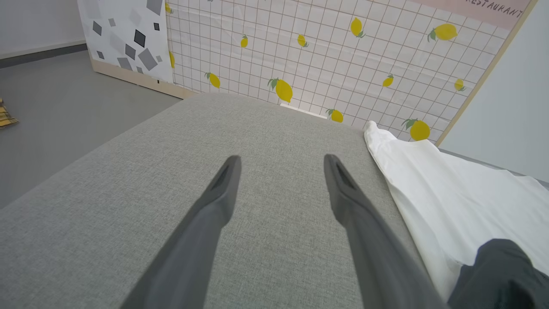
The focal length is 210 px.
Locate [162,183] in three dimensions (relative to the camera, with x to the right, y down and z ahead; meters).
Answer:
(-0.119, 0.041, 0.227)

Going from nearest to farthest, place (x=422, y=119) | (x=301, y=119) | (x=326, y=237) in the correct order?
(x=326, y=237) → (x=301, y=119) → (x=422, y=119)

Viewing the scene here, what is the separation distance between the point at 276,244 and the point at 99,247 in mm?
145

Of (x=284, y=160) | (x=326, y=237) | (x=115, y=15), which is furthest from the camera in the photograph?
(x=115, y=15)

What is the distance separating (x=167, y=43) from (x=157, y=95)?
27.0cm

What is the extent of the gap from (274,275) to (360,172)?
0.588 feet

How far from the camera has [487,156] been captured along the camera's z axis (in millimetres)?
956

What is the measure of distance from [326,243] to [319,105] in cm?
74.9

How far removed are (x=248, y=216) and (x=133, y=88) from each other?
118.0 cm

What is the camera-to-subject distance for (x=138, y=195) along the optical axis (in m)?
0.211

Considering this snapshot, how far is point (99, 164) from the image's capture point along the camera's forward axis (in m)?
0.239

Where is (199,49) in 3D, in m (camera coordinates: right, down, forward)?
(-0.316, -0.414, 0.902)

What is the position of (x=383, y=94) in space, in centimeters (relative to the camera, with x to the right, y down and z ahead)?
(41.3, -19.3, 79.0)

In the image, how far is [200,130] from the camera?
0.318 m

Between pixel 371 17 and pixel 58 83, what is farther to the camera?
pixel 58 83

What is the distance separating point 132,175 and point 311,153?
22.3 cm

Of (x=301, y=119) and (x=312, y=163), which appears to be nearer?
(x=312, y=163)

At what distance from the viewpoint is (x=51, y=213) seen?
17.9 cm

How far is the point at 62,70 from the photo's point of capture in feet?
3.645

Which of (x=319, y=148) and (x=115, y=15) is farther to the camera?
(x=115, y=15)

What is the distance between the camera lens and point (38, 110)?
824mm

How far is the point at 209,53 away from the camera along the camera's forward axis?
90.0 cm

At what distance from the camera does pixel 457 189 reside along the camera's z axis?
0.961 ft
